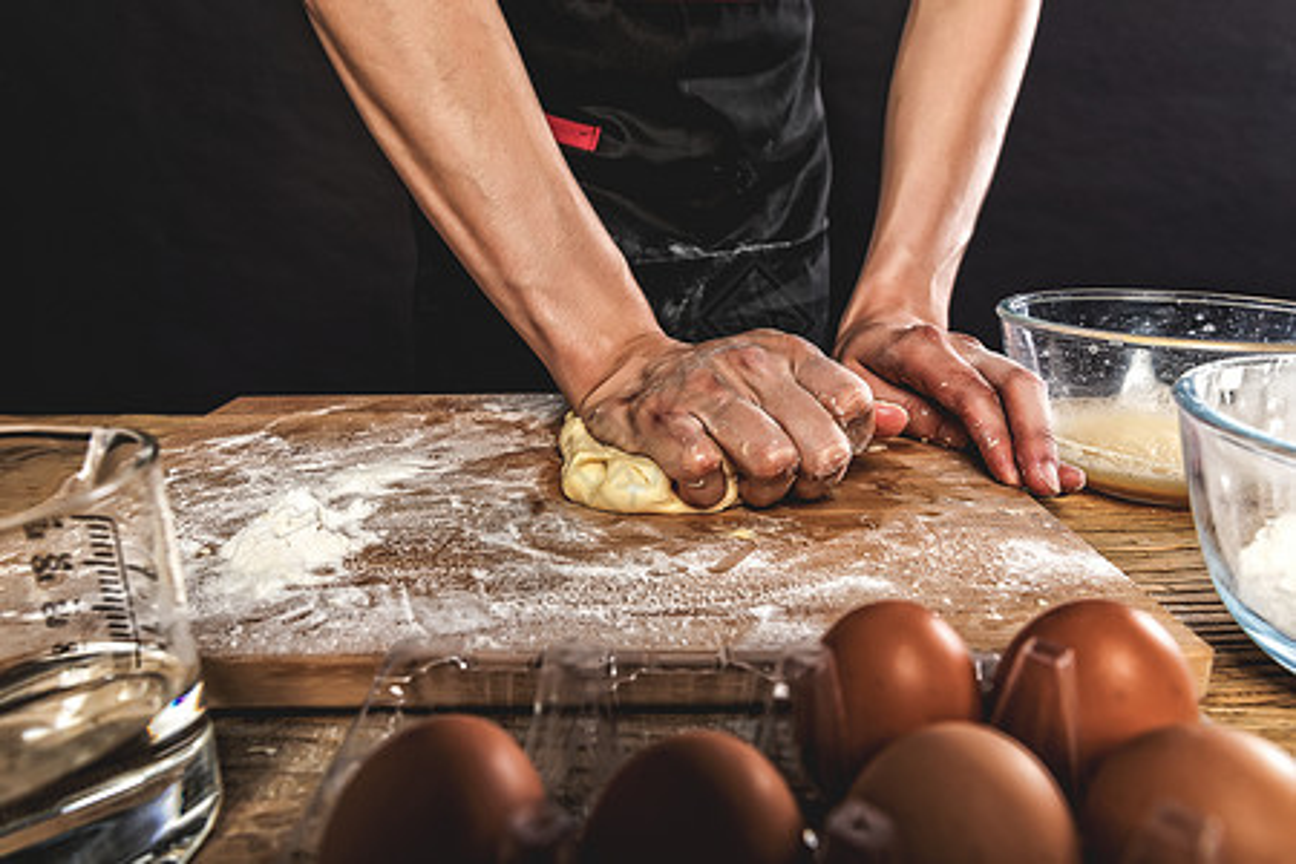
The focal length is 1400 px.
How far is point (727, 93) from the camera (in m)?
0.746
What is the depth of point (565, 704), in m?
0.380
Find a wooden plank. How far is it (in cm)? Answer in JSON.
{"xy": [571, 560], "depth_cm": 52.4}
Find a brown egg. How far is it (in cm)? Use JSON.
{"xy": [1090, 684], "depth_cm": 36.2}
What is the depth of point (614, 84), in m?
0.724
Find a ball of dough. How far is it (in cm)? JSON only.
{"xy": [620, 476], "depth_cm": 56.3}
